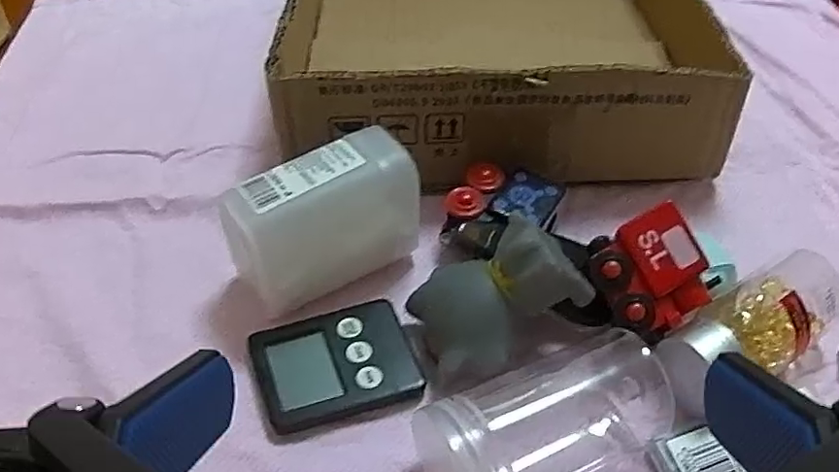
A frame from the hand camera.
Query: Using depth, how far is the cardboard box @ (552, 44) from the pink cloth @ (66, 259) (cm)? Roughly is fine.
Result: 34 cm
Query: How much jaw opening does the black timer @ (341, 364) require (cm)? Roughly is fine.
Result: 7 cm
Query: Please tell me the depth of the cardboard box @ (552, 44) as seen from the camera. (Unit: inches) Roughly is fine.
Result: 19 in
